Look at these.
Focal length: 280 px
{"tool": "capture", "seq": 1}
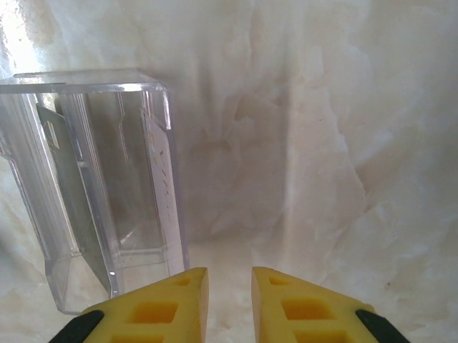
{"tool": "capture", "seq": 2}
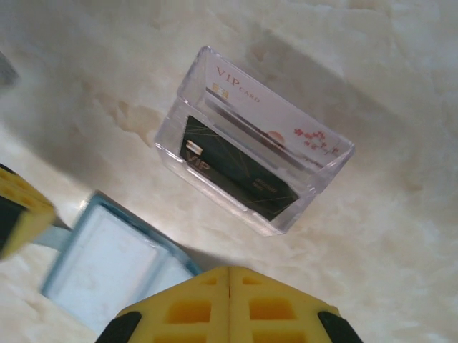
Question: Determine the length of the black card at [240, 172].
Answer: About 8.3 centimetres

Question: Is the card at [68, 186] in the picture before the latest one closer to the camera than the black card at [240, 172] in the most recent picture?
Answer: Yes

